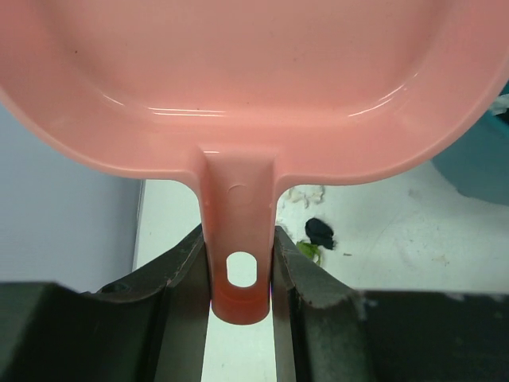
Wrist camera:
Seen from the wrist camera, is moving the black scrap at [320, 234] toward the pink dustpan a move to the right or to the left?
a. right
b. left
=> b. left
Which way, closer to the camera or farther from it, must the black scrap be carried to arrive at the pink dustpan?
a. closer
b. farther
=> a. closer
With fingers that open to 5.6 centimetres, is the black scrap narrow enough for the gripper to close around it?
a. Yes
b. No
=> a. Yes
